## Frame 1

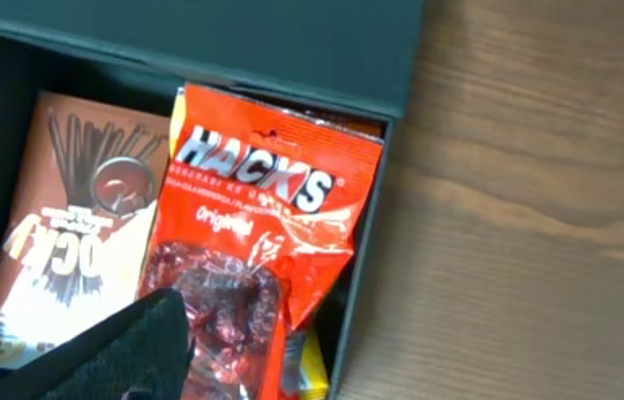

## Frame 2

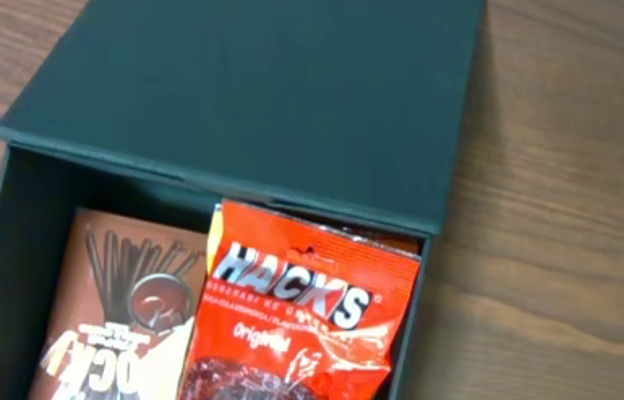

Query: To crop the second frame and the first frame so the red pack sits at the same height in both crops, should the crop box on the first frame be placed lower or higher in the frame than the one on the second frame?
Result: Higher
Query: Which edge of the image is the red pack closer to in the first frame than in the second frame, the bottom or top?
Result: Top
